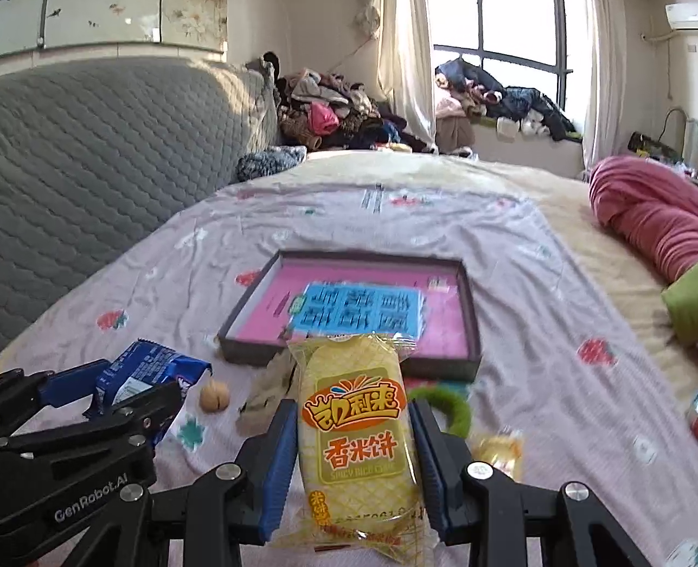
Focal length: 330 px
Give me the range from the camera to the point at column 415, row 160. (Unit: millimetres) 1463 mm
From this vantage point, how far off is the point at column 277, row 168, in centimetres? 132.5 cm
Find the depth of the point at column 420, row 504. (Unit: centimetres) 8.0 cm
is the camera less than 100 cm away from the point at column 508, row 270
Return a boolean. true
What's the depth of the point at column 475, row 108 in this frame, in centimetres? 238.1 cm
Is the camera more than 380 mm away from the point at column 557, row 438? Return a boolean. false
